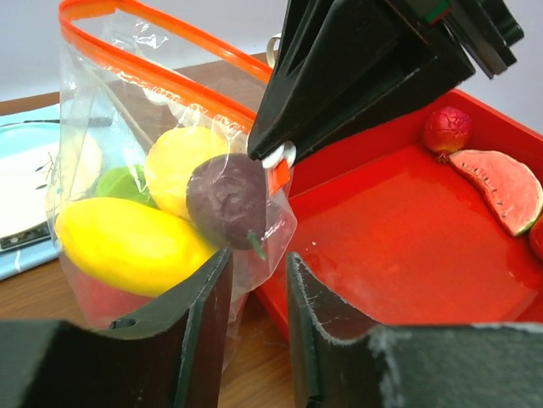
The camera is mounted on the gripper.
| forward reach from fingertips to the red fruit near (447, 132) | 30.7 centimeters |
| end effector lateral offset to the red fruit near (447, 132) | right 25.2 centimeters |
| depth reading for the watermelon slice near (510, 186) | 42.7 centimeters |
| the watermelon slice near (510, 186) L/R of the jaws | right |
